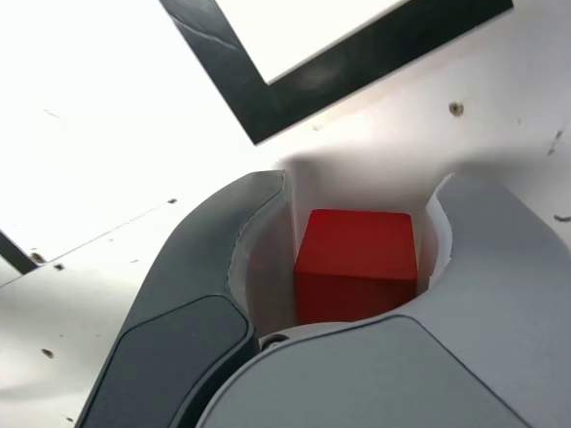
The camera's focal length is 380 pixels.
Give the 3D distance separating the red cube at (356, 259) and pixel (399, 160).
45 millimetres
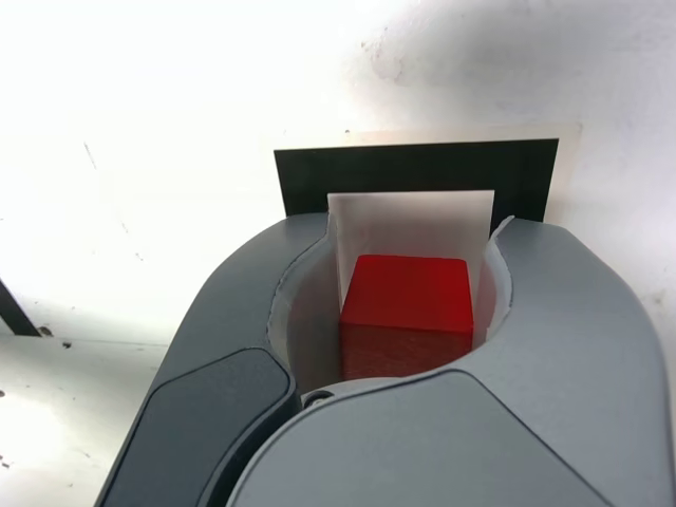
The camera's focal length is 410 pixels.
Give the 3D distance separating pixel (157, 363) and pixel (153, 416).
194 millimetres
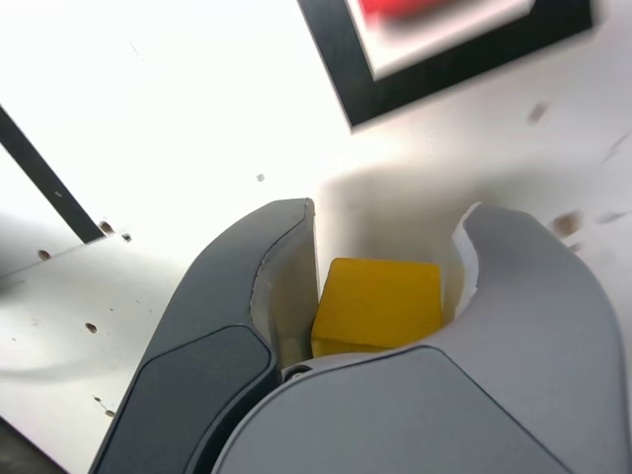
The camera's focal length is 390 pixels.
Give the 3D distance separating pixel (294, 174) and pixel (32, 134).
150 millimetres
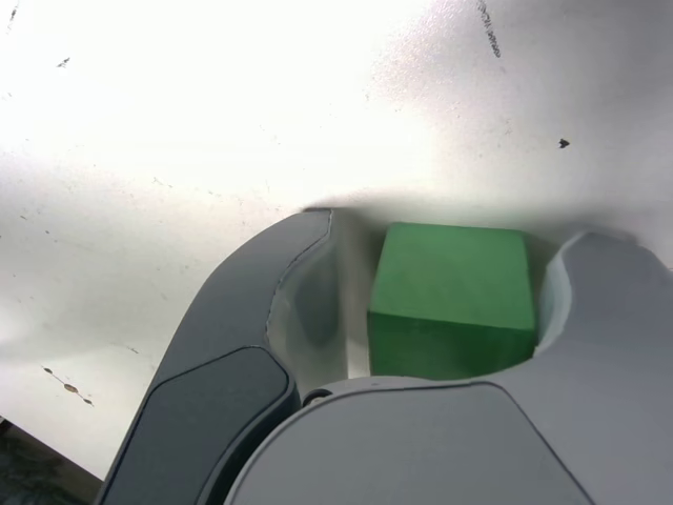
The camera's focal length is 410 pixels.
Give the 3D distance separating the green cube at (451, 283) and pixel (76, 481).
3698 millimetres
